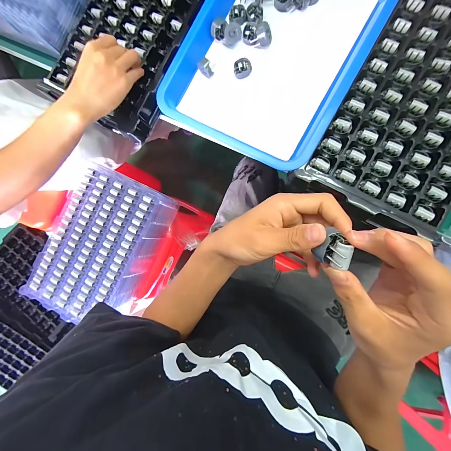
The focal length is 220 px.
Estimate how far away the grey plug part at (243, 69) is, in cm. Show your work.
Opposite edges: (242, 57), (242, 78)
Actual size: about 3.5 cm
Size in the image = 78 - 57 = 21 px
Depth = focal length * actual size / size in the image = 220 * 3.5 / 21 = 36.7 cm
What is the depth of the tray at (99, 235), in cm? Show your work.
Opposite edges: (139, 182), (67, 322)
Actual size: about 41.0 cm
Size in the image = sqrt((139 - 67)^2 + (322 - 182)^2) = 157 px
Depth = focal length * actual size / size in the image = 220 * 41.0 / 157 = 57.5 cm
